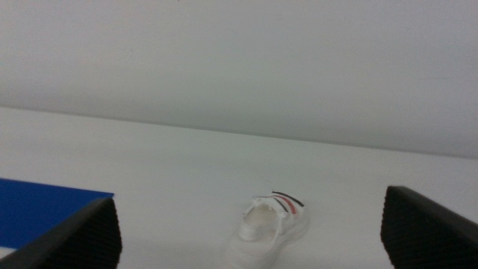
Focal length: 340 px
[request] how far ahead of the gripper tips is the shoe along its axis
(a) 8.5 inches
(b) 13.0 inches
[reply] a
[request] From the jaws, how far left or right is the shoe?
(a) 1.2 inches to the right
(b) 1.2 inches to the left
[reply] a
